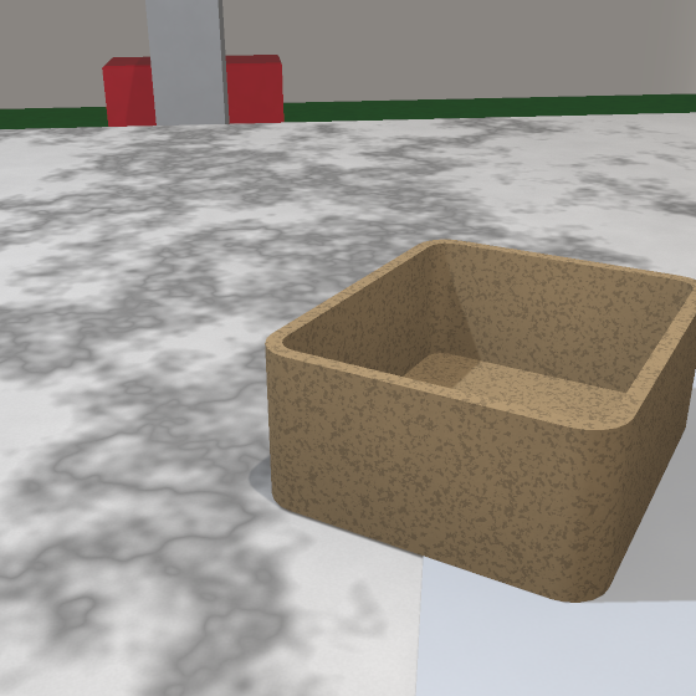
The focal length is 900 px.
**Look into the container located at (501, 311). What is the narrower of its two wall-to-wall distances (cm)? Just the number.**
8

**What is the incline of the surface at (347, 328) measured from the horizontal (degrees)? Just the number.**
90

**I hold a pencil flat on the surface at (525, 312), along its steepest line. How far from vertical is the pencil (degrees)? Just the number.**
0

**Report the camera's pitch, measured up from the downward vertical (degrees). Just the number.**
66

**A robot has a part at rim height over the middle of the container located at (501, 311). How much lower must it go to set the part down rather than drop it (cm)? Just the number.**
4

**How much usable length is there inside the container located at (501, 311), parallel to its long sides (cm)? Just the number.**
10

